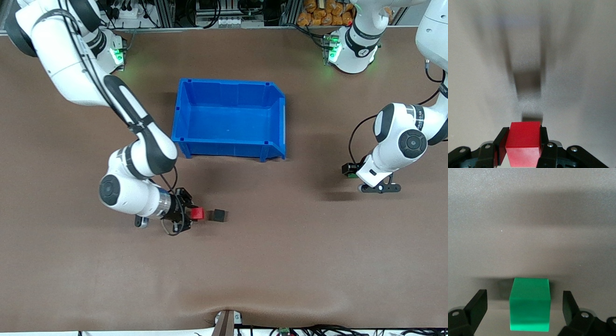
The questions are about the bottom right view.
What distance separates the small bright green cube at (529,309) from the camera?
About 12.8 centimetres.

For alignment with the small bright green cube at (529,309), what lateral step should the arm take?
Roughly 0.6 centimetres right.

